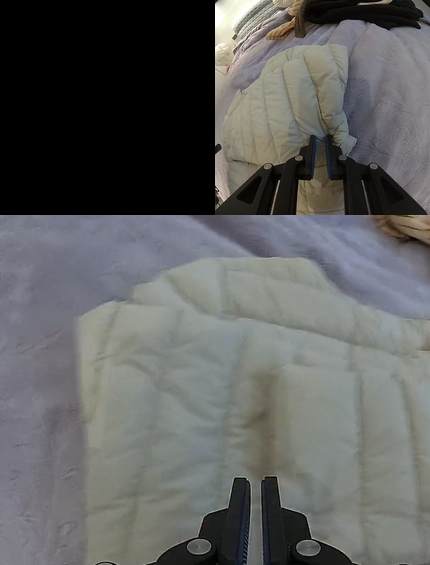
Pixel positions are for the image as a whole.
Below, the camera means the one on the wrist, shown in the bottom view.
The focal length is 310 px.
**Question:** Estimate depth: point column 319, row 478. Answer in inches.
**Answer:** That's 6.1 in.

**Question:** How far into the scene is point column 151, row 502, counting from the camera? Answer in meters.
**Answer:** Looks like 0.140 m.

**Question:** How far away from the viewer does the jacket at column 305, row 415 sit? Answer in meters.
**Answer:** I'd estimate 0.171 m.

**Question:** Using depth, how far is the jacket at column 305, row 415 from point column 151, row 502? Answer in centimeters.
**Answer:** The distance is about 9.8 cm.

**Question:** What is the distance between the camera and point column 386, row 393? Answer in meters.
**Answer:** It's roughly 0.180 m from the lens.

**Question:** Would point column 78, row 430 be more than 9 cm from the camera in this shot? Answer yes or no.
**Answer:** yes

